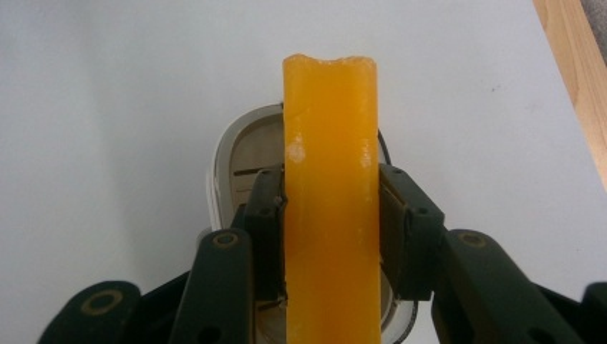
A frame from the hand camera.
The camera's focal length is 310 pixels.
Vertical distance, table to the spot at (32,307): 0.0 centimetres
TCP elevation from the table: 8.5 centimetres
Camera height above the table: 19.6 centimetres
